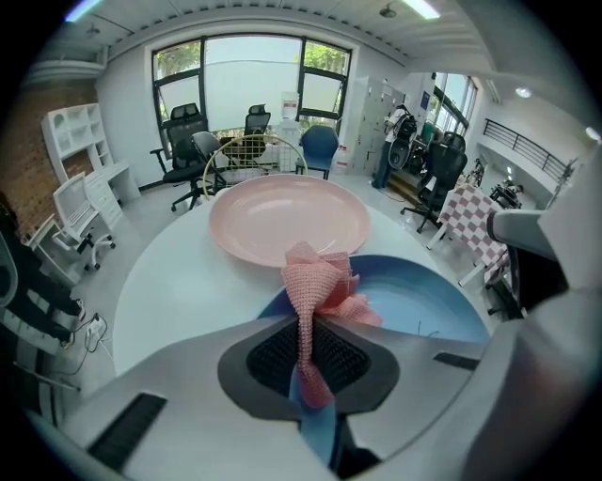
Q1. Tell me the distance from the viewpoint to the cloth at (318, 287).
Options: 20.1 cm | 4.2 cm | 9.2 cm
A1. 9.2 cm

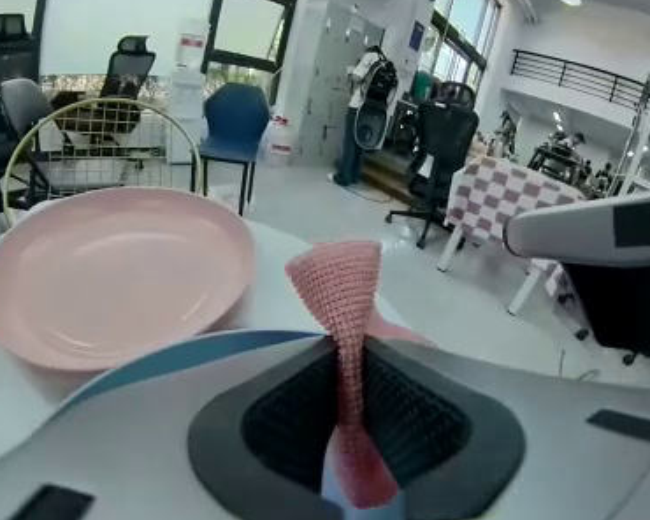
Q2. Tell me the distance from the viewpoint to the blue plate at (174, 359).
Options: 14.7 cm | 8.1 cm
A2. 14.7 cm

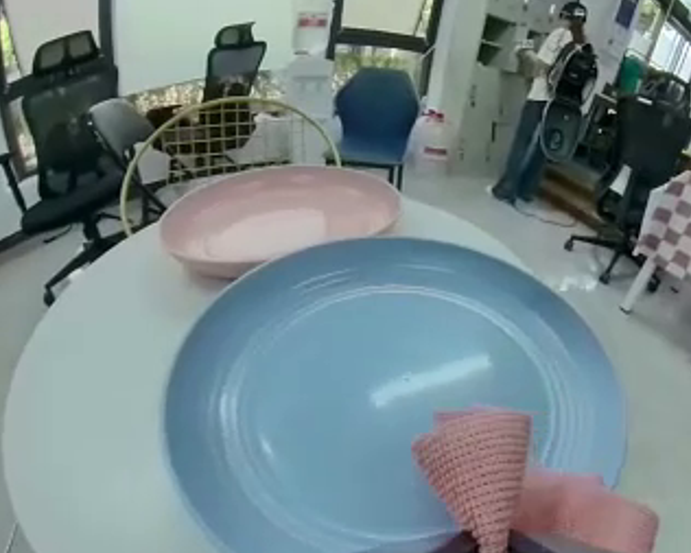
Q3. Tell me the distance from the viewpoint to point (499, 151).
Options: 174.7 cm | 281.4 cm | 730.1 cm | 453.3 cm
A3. 281.4 cm

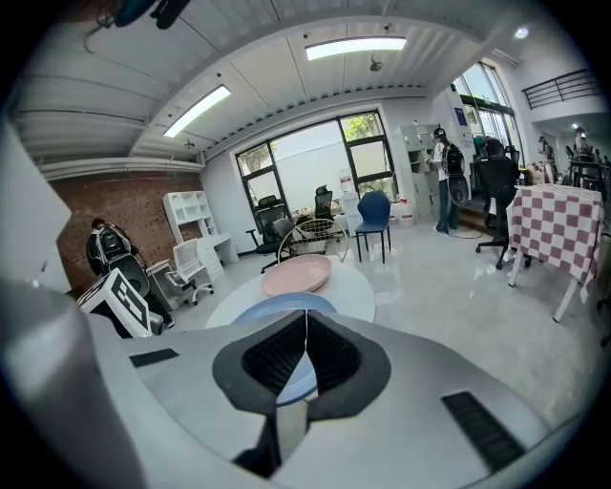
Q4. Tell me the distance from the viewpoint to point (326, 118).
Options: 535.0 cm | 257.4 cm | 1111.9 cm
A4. 257.4 cm

